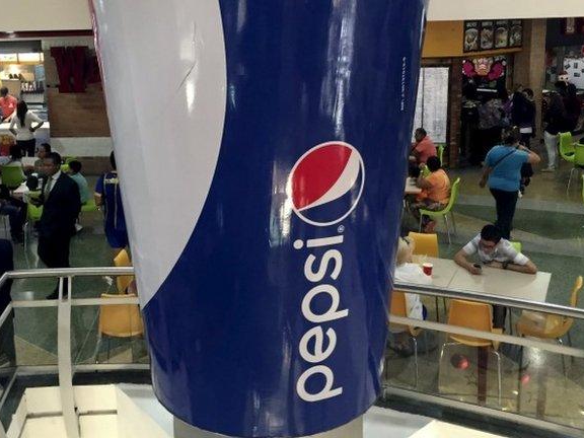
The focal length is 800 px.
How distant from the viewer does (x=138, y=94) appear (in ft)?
5.79

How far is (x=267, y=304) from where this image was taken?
186cm

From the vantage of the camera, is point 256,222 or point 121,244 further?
point 121,244

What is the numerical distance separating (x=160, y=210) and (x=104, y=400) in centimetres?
336

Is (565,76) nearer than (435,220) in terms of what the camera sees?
No

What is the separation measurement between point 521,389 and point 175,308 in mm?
3095

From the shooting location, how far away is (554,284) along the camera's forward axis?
732 centimetres

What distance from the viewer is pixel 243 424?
2010 mm

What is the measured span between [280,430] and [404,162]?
28.8 inches

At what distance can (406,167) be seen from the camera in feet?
6.48

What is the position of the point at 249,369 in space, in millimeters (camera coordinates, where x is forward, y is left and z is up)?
(1942, 102, -364)

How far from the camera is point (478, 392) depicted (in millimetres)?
4639

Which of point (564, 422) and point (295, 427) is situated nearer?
point (295, 427)

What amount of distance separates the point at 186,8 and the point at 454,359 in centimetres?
360

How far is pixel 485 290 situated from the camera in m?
5.26

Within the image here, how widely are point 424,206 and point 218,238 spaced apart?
7.00m

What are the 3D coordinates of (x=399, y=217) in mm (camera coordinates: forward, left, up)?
(2032, -271, 4)

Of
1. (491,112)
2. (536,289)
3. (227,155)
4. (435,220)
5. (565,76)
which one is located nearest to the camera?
(227,155)

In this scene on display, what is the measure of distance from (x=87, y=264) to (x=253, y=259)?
6.66 m

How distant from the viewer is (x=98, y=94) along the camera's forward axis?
43.0 feet

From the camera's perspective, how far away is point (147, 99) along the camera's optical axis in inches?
69.1

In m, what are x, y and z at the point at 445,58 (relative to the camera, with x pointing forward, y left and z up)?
(13.09, -2.47, 2.59)

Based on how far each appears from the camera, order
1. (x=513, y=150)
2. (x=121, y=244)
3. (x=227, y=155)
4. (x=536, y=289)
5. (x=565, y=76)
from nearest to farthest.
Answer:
(x=227, y=155), (x=536, y=289), (x=121, y=244), (x=513, y=150), (x=565, y=76)
